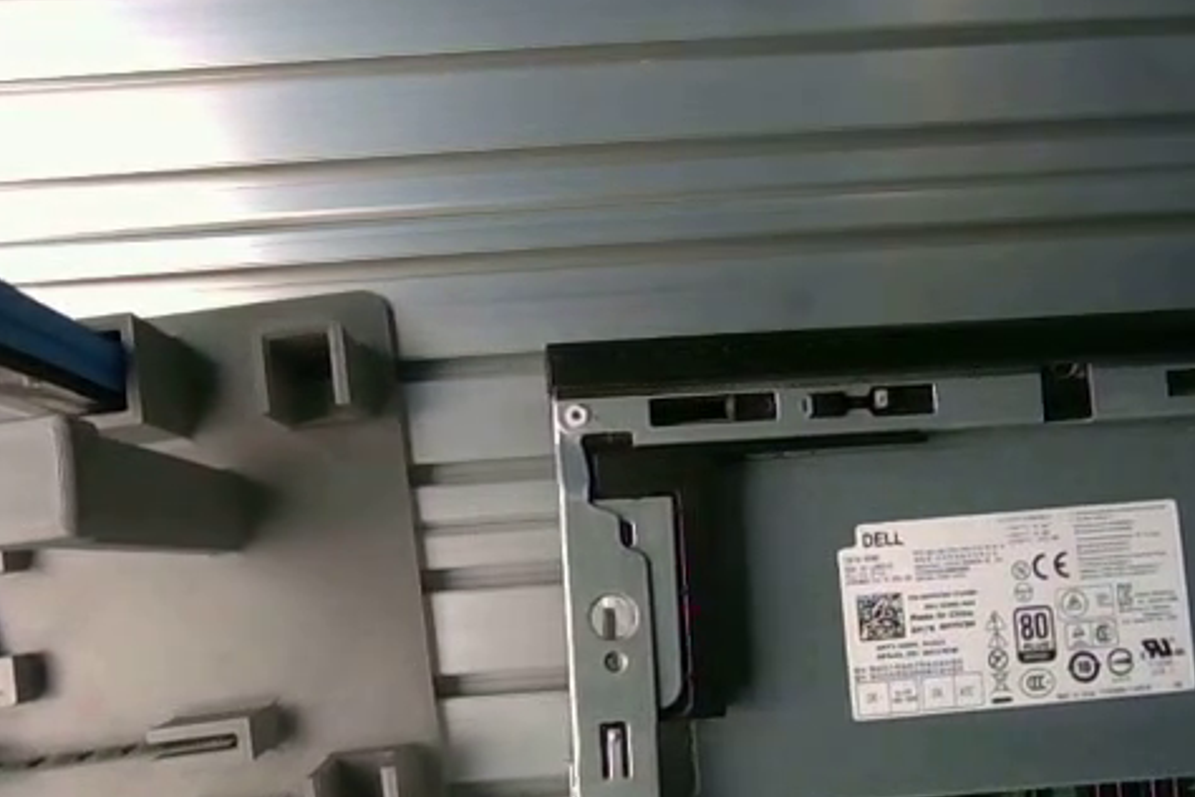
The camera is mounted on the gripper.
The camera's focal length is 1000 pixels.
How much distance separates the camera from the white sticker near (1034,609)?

Approx. 21.8cm

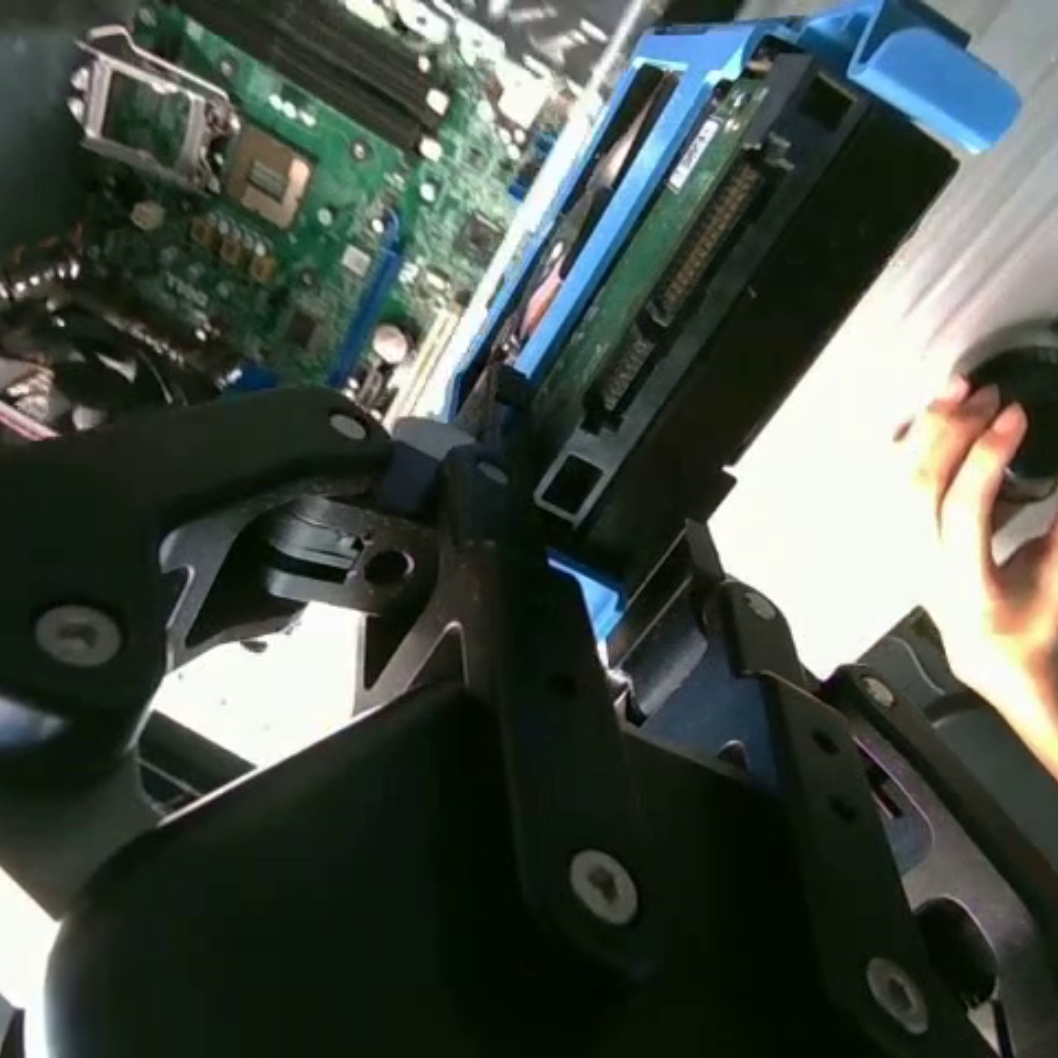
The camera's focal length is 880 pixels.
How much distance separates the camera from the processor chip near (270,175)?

Approx. 44.3cm

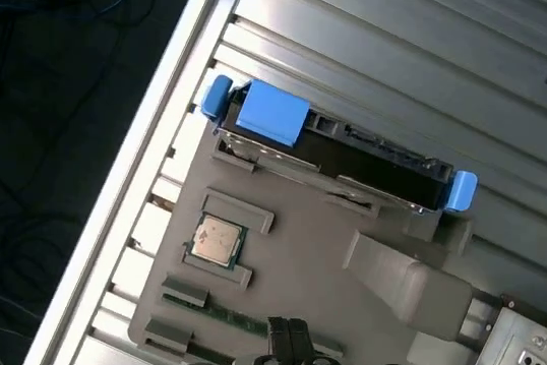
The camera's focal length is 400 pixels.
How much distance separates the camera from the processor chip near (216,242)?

Approx. 30.7cm

